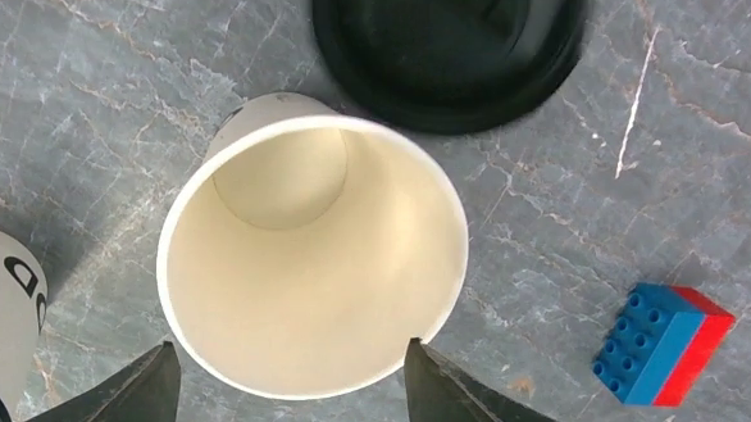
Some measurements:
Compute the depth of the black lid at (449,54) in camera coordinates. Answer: The estimated depth of the black lid at (449,54) from the camera is 23.7 centimetres.
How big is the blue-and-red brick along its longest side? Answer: Physically, the blue-and-red brick is about 7.3 centimetres in length.
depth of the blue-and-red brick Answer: The blue-and-red brick appears at a camera distance of 29.3 centimetres.
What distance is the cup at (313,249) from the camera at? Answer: The cup at (313,249) is at a depth of 23.7 centimetres.
